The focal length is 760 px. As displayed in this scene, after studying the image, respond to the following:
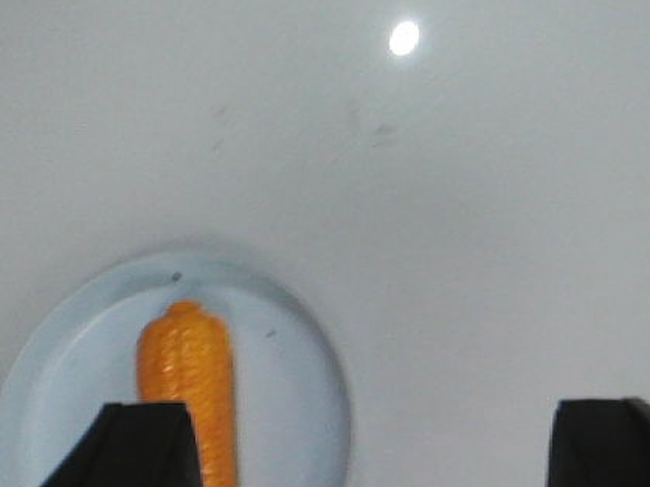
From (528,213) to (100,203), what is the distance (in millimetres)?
229

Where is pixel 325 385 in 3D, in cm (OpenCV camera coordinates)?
(0.0, 7.2, 38.4)

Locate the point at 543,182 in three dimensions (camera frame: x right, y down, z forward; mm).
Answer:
(114, -32, 394)

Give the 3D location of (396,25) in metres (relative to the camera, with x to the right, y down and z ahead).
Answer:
(0.039, -0.120, 0.421)

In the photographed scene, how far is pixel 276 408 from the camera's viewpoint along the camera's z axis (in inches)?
15.11

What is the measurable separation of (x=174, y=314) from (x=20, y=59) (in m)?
0.190

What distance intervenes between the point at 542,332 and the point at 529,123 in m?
0.111

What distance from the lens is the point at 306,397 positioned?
15.10 inches

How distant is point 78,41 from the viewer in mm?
442

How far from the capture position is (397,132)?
409 millimetres

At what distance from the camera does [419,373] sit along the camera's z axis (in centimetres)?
38.1

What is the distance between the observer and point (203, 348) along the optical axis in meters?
0.351

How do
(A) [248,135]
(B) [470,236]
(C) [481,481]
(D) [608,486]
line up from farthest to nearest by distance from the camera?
(A) [248,135] → (B) [470,236] → (C) [481,481] → (D) [608,486]

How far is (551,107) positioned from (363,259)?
0.421 ft

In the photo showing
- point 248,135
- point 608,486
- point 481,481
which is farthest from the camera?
point 248,135

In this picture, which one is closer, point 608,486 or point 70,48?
point 608,486

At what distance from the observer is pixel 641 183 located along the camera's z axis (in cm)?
38.8

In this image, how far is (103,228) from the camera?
1.368 feet

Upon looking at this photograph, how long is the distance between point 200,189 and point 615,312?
0.735ft

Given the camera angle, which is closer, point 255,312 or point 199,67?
point 255,312

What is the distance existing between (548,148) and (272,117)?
149 mm

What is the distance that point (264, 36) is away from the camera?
16.90 inches
